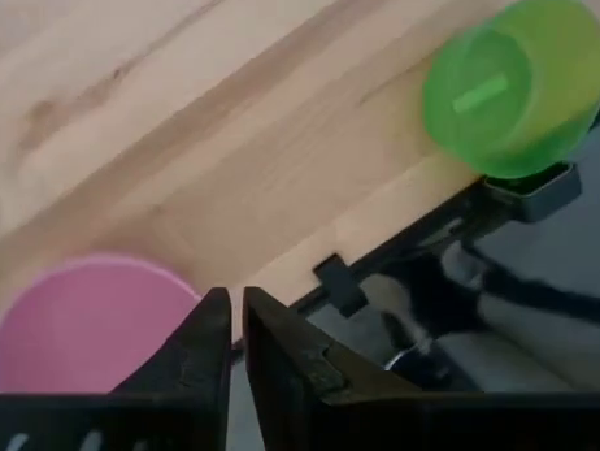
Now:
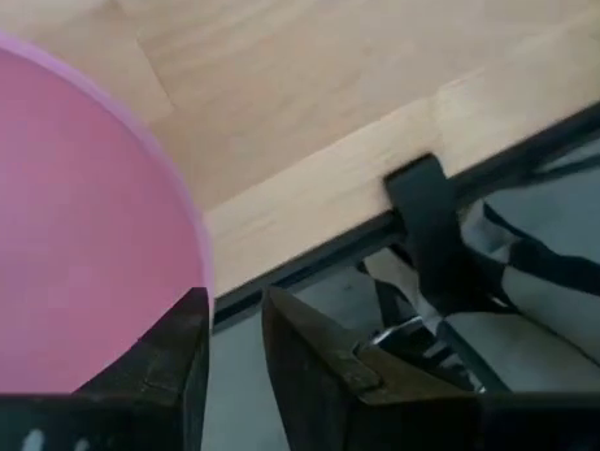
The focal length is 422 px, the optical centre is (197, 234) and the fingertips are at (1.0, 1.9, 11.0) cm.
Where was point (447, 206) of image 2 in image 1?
[350, 281]
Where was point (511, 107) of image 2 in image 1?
[376, 224]
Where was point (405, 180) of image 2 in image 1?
[325, 269]
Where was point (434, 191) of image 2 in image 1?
[341, 274]
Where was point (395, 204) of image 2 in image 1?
[322, 283]
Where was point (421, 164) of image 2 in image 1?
[332, 260]
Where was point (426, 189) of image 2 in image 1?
[337, 273]
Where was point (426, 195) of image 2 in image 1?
[337, 277]
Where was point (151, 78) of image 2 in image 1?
[180, 239]
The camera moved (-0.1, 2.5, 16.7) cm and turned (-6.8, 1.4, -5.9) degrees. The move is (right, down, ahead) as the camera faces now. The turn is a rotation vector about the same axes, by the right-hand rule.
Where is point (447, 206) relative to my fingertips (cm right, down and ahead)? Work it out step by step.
Same point in image 1: (350, 281)
Lens distortion: small
Without the rotation = (350, 281) rotated by (6.8, -1.4, 5.9) degrees = (334, 245)
Parallax in x = 334 - 447 = -113 px
Pixels from centre = 334 - 197 = 137 px
Depth = (focal length * move right - pixels from centre * move ahead) / parallax = (422 * (-0.1) - 137 * 16.7) / (-113) = (-42.2 - 2287.9) / (-113) = -2330.1 / (-113) = 20.6 cm
Right of the camera = (x - centre x) * depth / focal length = (447 - 197) * 20.6 / 422 = 12.2 cm
Down from the camera = (y - centre y) * depth / focal length = (206 - 234) * 20.6 / 422 = -1.4 cm
Offset = (right, down, depth) - fingertips = (12.2, -1.4, 20.6) - (1.0, 1.9, 11.0) = (11.2, -3.3, 9.6) cm
Would the fingertips close on that exact spot? no
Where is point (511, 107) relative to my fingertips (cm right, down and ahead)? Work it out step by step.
Same point in image 1: (376, 224)
Lens distortion: small
Without the rotation = (376, 224) rotated by (6.8, -1.4, 5.9) degrees = (368, 192)
Parallax in x = 368 - 511 = -143 px
Pixels from centre = 368 - 197 = 171 px
Depth = (focal length * move right - pixels from centre * move ahead) / parallax = (422 * (-0.1) - 171 * 16.7) / (-143) = (-42.2 - 2855.7) / (-143) = -2897.9 / (-143) = 20.3 cm
Right of the camera ≈ 15.3 cm
Down from the camera ≈ -6.2 cm
Offset = (right, down, depth) - fingertips = (15.3, -6.2, 20.3) - (1.0, 1.9, 11.0) = (14.3, -8.1, 9.3) cm
Would the fingertips close on that exact spot? no
